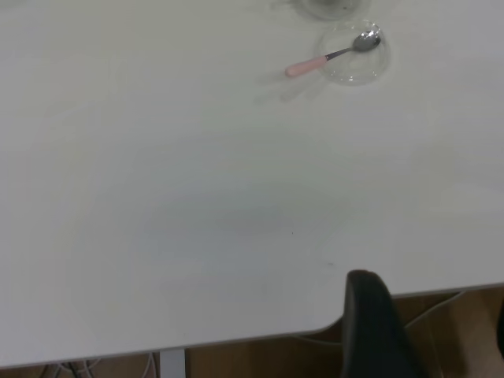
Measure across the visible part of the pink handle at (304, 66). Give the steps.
Real span ≈ 5.2 cm
Edges: (285, 73), (326, 60)
Span in the image = √((326 - 285)² + (73 - 60)²) = 43 px
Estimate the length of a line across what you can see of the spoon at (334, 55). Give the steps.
Real span ≈ 12.1 cm
Edges: (289, 76), (378, 36)
Span in the image = √((378 - 289)² + (76 - 36)²) = 98 px
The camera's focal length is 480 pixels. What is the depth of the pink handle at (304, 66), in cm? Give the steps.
Depth = focal length × real span / span in the image = 480 × 5.2 / 43 = 58.0 cm
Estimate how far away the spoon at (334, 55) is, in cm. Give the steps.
Depth = focal length × real span / span in the image = 480 × 12.1 / 98 = 59.3 cm
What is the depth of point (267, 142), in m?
0.54
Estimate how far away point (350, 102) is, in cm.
55.5
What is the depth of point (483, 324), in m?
0.12
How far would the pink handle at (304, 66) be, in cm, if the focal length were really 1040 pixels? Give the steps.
Depth = focal length × real span / span in the image = 1040 × 5.2 / 43 = 125.8 cm
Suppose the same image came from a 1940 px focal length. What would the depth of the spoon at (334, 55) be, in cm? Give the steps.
Depth = focal length × real span / span in the image = 1940 × 12.1 / 98 = 239.5 cm
